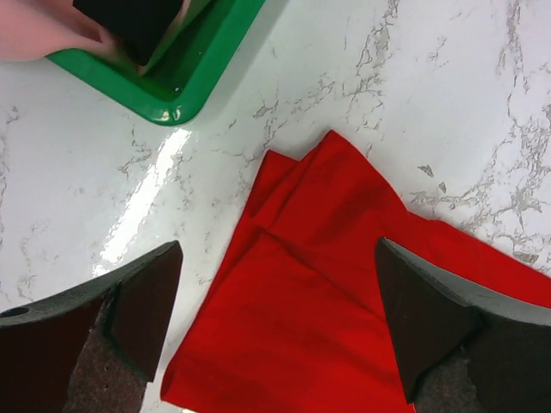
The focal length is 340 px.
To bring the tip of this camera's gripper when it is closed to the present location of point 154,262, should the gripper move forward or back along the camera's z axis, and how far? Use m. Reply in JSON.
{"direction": "back", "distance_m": 0.031}

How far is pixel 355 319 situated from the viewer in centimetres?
26.8

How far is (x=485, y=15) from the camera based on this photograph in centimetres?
23.9

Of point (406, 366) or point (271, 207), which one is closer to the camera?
point (406, 366)

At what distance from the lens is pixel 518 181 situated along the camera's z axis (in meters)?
0.27

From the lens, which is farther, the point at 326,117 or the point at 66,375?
the point at 326,117

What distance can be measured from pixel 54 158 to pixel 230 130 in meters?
0.11

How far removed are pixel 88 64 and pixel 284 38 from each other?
0.12 meters

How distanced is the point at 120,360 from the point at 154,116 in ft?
0.36

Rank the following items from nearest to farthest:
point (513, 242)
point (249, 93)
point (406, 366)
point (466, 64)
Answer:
point (406, 366), point (249, 93), point (466, 64), point (513, 242)

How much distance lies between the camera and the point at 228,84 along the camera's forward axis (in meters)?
0.22

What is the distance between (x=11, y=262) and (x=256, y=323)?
172 millimetres

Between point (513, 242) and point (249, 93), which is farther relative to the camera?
point (513, 242)

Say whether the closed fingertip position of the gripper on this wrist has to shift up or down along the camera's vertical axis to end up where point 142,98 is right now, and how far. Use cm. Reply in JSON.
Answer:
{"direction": "up", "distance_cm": 7.0}

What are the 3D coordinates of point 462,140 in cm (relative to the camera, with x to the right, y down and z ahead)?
(13.9, -5.1, 25.5)

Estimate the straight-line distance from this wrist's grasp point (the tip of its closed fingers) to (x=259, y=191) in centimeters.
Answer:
9.2

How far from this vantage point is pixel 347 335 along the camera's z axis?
269 millimetres

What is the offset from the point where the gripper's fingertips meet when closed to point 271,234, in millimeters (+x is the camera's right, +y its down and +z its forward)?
(-5, 1, 93)

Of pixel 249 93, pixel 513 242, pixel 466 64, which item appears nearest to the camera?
pixel 249 93

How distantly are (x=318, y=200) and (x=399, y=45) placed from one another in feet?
0.40

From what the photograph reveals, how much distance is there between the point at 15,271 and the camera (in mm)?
222

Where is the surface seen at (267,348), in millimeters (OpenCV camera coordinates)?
(-10, 109, 260)

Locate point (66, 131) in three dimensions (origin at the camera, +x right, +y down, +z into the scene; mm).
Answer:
(-135, -48, 210)

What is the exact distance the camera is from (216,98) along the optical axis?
0.725ft

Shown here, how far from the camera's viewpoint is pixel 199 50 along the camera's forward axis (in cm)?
18.9

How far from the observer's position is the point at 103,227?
0.740ft

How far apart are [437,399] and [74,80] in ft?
0.80
